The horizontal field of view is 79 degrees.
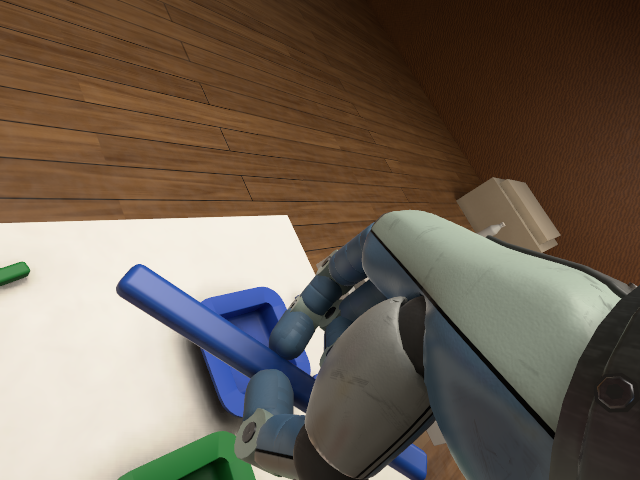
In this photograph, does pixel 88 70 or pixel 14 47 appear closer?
pixel 14 47

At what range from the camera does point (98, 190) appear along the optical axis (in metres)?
1.274

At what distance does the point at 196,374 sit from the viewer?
0.394 m

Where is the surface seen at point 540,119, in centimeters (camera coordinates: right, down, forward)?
(255.1, -139.4, 452.4)

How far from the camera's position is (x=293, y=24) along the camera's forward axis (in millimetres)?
3262

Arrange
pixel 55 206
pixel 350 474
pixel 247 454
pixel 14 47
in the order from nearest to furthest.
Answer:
pixel 350 474 → pixel 247 454 → pixel 55 206 → pixel 14 47

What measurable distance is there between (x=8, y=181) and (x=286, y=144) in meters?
1.364

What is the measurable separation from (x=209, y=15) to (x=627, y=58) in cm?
418.4

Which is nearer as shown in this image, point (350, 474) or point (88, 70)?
point (350, 474)

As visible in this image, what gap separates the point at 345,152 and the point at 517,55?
330.2cm

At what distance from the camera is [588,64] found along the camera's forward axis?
420.9 cm

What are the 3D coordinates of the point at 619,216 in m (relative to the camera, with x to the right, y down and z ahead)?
(3.166, -0.248, 4.134)

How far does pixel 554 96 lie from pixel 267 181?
406.4 cm

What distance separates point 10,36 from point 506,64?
4923mm

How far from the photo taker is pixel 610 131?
4132 millimetres

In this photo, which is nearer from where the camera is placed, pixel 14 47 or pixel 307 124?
pixel 14 47

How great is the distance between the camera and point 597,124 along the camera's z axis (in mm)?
4196

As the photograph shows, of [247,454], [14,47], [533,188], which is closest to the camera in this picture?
[247,454]

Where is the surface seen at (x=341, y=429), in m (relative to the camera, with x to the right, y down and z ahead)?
(0.004, 0.038, 0.079)

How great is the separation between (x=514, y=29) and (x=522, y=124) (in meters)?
1.124

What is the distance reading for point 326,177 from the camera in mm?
2336

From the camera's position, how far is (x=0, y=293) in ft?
1.040

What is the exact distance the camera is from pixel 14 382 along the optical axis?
0.968 feet
